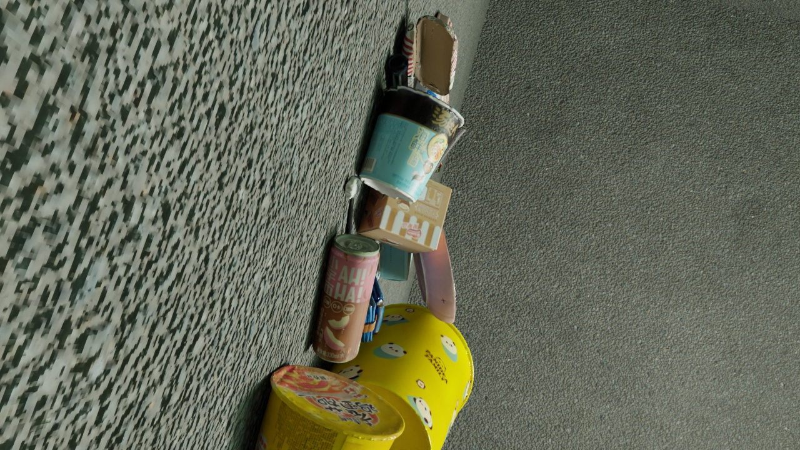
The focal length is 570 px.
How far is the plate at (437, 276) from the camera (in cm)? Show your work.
Opposite edges: (439, 240), (454, 321)
Actual size ≈ 13.1 cm
Size in the image = √((454 − 439)² + (321 − 240)²) = 82 px
Depth = focal length × actual size / size in the image = 570 × 13.1 / 82 = 91.1 cm
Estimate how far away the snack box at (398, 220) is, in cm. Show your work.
Opposite edges: (366, 202), (443, 225)
Actual size ≈ 11.4 cm
Size in the image = √((443 − 366)² + (225 − 202)²) = 80 px
Depth = focal length × actual size / size in the image = 570 × 11.4 / 80 = 81.2 cm
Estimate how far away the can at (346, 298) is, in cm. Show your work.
Opposite edges: (358, 234), (332, 362)
Actual size ≈ 15.4 cm
Size in the image = √((358 − 332)² + (362 − 234)²) = 131 px
Depth = focal length × actual size / size in the image = 570 × 15.4 / 131 = 67.0 cm
